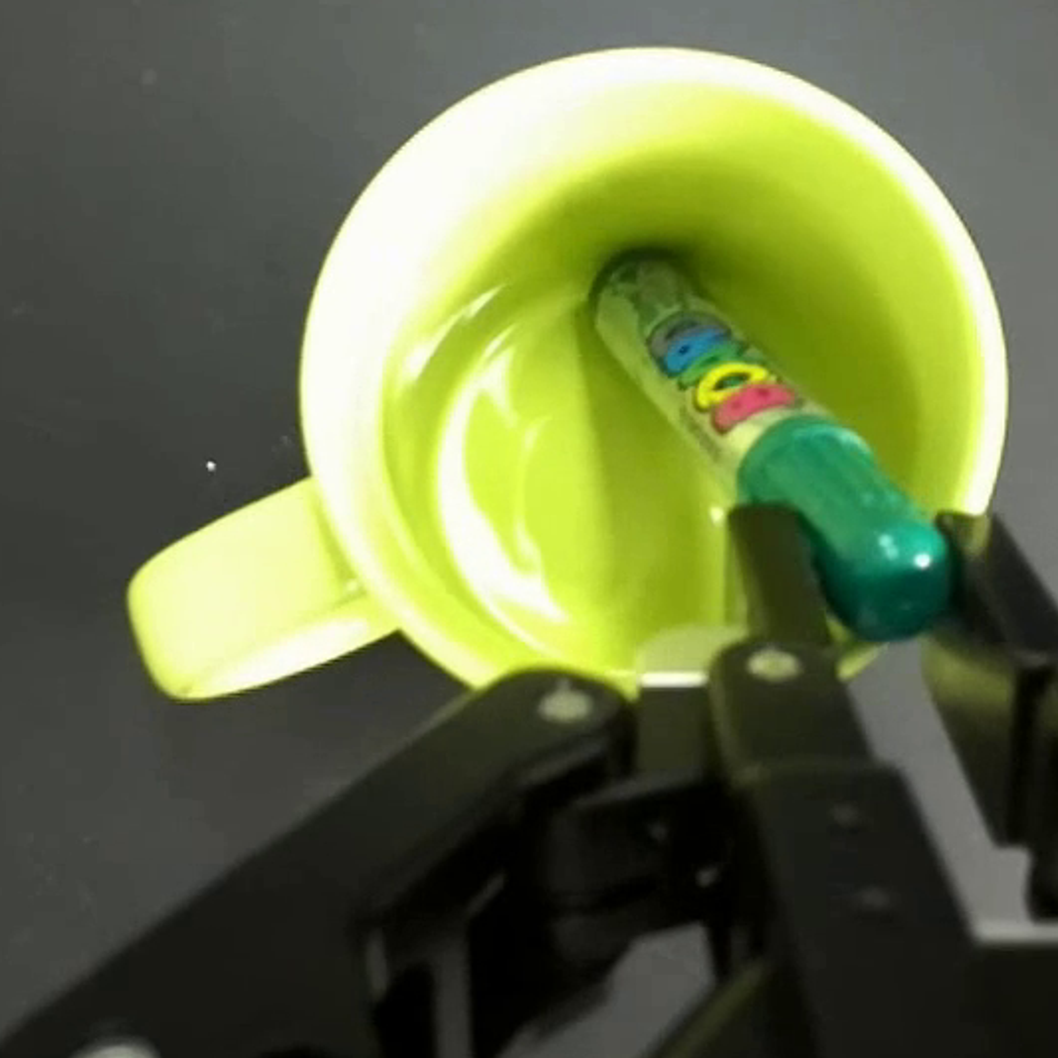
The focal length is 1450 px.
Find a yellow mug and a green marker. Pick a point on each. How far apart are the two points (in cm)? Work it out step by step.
Yellow mug: at (506, 147), depth ≈ 20.0 cm
Green marker: at (854, 498), depth ≈ 16.3 cm
Offset in the image plane ≈ 6.3 cm
Depth offset = 20.0 - 16.3 = 3.7 cm
Straight-line distance = √(offset in the image plane² + depth offset²) = √(6.3² + 3.7²) = 7.3 cm
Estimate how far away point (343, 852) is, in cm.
10.1
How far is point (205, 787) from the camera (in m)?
0.262
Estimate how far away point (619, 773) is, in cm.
11.9
